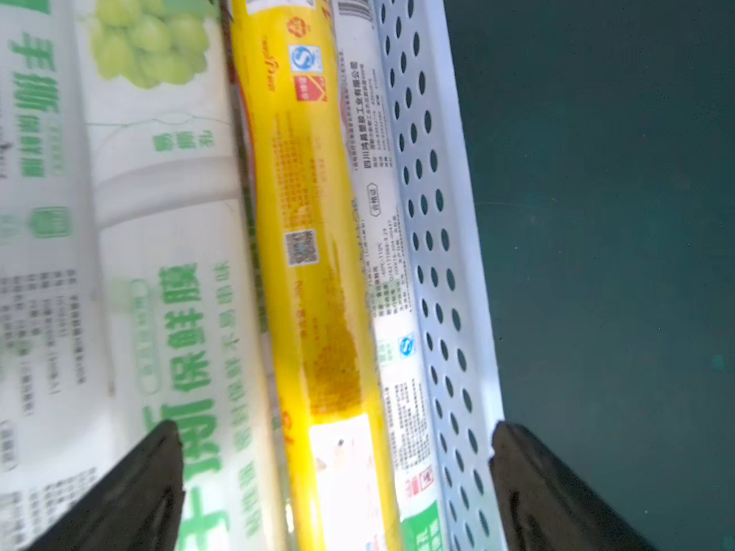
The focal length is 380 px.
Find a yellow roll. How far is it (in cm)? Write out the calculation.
Location: (281, 26)
Endpoints: (259, 247), (356, 234)
Size in pixels = √((356 - 259)² + (247 - 234)²) = 98 px
True size ≈ 3.5 cm
Depth = focal length · true size / size in pixels = 380 · 3.5 / 98 = 13.6 cm
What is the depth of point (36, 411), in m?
0.113
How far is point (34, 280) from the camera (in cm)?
11.5
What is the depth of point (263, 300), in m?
0.135
